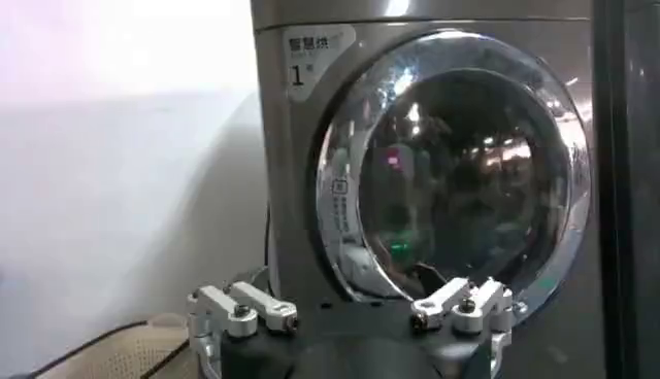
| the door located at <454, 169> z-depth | 65.4 cm. |
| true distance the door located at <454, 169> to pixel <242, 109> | 83.0 cm. |
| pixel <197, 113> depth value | 117.7 cm. |
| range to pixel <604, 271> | 72.7 cm. |
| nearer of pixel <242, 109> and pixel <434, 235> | Pixel <434, 235>. |
